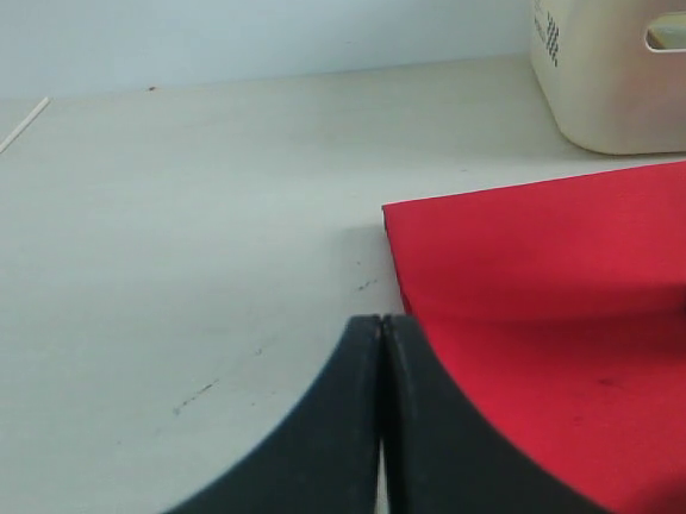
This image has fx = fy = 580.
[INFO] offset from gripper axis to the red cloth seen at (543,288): 96mm to the right, 98mm down
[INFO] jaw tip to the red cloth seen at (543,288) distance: 248mm
